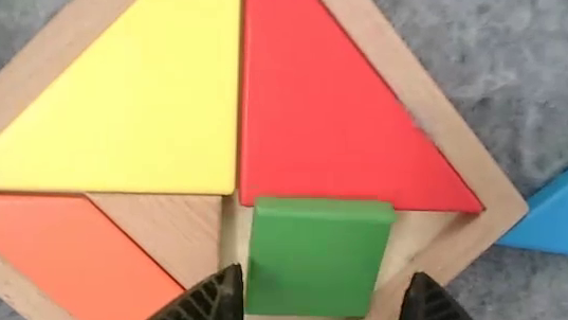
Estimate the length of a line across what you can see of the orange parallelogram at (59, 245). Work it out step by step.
Physical size ≈ 2.6 cm
Edges: (30, 279), (95, 205)
Apparent size = √((95 - 30)² + (279 - 205)²) = 98 px
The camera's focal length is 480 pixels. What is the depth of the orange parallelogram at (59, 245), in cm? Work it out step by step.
Distance from the camera = focal length × physical size / apparent size = 480 × 2.6 / 98 = 12.7 cm
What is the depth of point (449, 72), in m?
0.143
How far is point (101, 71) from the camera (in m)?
0.117
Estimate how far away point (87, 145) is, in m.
0.120
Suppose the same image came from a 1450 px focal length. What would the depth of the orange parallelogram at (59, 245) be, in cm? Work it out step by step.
Distance from the camera = focal length × physical size / apparent size = 1450 × 2.6 / 98 = 38.5 cm
